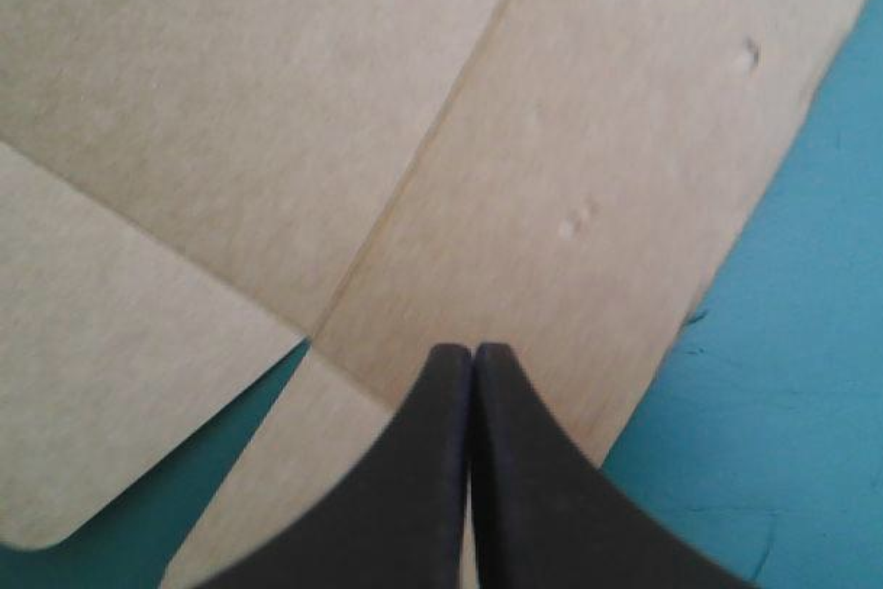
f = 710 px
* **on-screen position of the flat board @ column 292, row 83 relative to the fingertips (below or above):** above
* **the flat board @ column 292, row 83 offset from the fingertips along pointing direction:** 12.6 centimeters
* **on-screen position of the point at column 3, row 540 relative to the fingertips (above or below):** below
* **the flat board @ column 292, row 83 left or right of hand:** left
